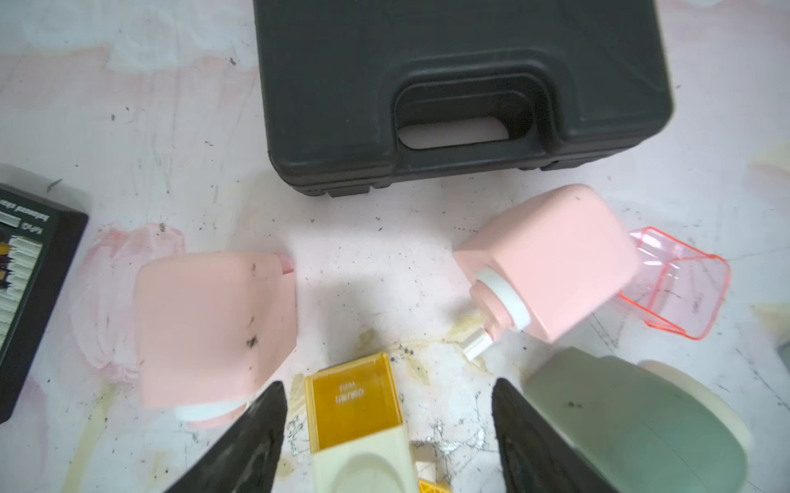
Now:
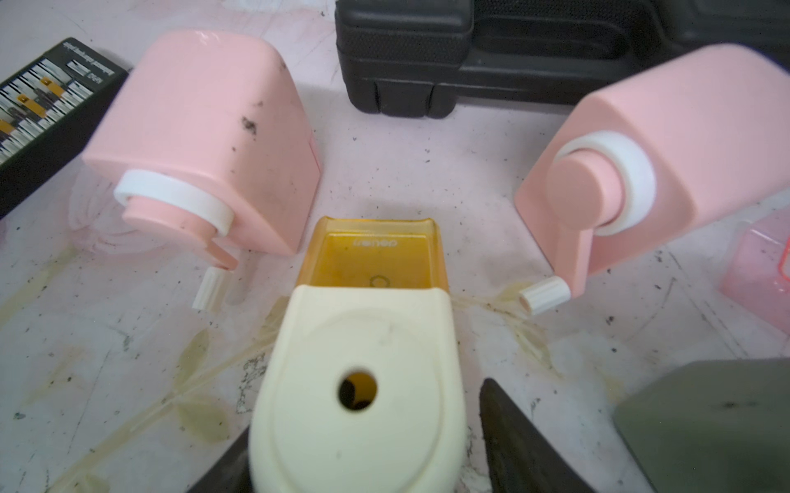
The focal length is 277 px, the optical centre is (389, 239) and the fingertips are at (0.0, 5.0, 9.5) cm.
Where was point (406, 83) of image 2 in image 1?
[348, 186]
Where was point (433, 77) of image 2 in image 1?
[372, 181]
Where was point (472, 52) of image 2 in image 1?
[402, 157]
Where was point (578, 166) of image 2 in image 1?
[482, 300]
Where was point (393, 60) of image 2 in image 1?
[334, 181]
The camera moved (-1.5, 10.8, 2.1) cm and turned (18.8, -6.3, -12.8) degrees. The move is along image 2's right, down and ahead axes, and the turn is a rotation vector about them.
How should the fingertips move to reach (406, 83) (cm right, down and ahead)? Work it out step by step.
In image 1: (348, 186)
Lens distortion: small
Without the rotation = (348, 186) rotated by (-18.8, 6.3, 12.8) degrees = (381, 273)
Shift in y = 273 - 83 = 190 px
Pixels from centre = 273 - 239 = 34 px
Depth = (focal length × move down - pixels from centre × move ahead) / shift = (277 × 10.8 - 34 × 2.1) / 190 = (2991.6 - 71.4) / 190 = 2920.2 / 190 = 15.4 cm
Right of the camera ≈ 0.9 cm
Down from the camera ≈ -8.1 cm
From the fingertips = (right, down, depth) - fingertips = (0.9, -8.1, 15.4) - (0.0, 5.0, 9.5) = (0.9, -13.1, 5.9) cm
Is that point where the fingertips would close? no
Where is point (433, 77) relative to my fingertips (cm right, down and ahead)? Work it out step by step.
In image 1: (372, 181)
Lens distortion: small
Without the rotation = (372, 181) rotated by (-18.8, 6.3, 12.8) degrees = (406, 273)
Shift in y = 273 - 77 = 196 px
Pixels from centre = 273 - 239 = 34 px
Depth = (focal length × move down - pixels from centre × move ahead) / shift = (277 × 10.8 - 34 × 2.1) / 196 = (2991.6 - 71.4) / 196 = 2920.2 / 196 = 14.9 cm
Right of the camera ≈ 2.4 cm
Down from the camera ≈ -8.2 cm
From the fingertips = (right, down, depth) - fingertips = (2.4, -8.2, 14.9) - (0.0, 5.0, 9.5) = (2.4, -13.2, 5.4) cm
Is that point where the fingertips would close? no
